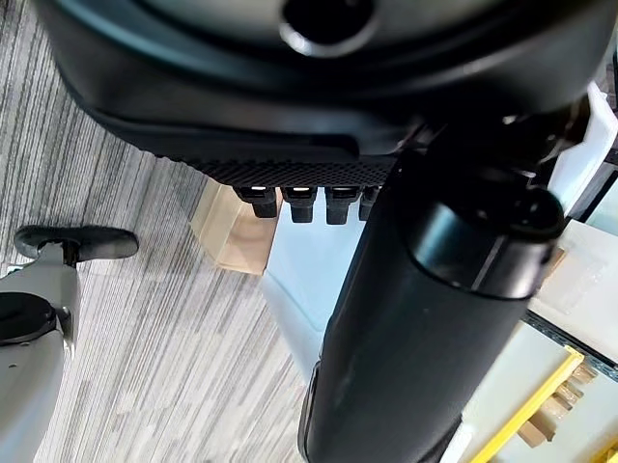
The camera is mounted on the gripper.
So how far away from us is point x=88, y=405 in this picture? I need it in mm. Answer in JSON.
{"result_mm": 749}
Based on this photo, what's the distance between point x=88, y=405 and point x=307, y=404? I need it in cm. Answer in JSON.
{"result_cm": 95.6}
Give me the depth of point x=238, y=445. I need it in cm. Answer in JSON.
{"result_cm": 122.9}
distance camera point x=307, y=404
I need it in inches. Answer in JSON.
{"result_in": 3.9}
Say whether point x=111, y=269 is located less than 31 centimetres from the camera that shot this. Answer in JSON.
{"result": false}
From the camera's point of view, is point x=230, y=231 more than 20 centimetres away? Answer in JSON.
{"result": true}
